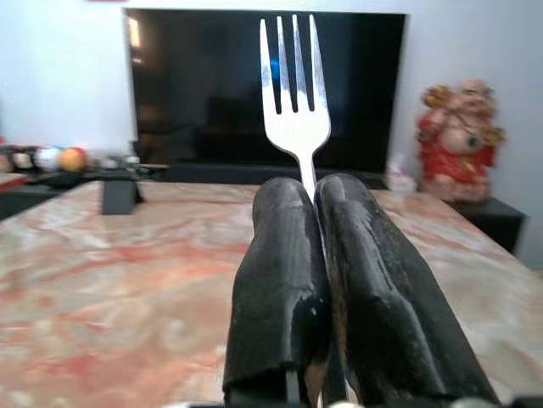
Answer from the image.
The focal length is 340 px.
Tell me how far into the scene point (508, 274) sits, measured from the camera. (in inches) about 19.2 inches
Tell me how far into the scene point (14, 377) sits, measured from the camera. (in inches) about 11.8 inches
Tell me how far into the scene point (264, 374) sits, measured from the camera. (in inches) about 2.8 inches
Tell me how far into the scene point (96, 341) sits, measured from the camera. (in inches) about 13.5 inches
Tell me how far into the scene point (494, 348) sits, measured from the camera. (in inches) about 13.5 inches
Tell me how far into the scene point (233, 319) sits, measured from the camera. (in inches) about 3.1 inches
